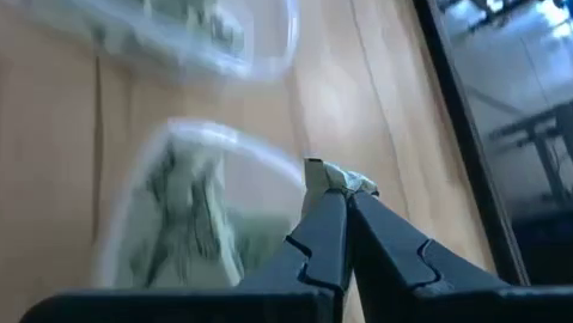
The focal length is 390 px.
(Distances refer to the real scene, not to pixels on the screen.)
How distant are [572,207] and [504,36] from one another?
194.8 centimetres

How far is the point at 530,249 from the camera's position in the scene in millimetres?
2240

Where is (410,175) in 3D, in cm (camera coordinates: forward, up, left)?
(33.2, -1.2, -10.8)

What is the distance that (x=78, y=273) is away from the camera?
0.157 meters

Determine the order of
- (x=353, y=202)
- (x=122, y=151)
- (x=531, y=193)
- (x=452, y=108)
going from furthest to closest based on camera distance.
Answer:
(x=531, y=193)
(x=452, y=108)
(x=122, y=151)
(x=353, y=202)

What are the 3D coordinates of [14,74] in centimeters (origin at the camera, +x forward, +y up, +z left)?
(16.6, 3.6, 11.0)

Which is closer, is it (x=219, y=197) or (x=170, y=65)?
(x=219, y=197)

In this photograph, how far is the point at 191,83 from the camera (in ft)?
0.720

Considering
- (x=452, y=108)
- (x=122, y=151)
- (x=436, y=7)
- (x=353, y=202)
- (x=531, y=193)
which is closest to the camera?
(x=353, y=202)

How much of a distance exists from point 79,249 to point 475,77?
3.359 metres

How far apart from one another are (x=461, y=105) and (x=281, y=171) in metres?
0.325

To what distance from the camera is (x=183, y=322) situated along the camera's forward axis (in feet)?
0.121

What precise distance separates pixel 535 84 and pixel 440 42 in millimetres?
3611

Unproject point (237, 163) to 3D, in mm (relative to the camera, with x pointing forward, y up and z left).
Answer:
(159, -1, 19)

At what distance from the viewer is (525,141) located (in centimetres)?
279.6

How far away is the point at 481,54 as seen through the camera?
126.91 inches

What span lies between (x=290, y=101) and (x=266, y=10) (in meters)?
0.060

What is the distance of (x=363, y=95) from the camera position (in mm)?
327

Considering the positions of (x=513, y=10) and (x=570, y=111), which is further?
(x=513, y=10)

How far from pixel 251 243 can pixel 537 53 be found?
385.5 centimetres

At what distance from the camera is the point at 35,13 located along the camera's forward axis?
6.93 inches

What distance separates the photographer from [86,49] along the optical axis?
0.619ft

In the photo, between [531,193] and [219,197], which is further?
[531,193]
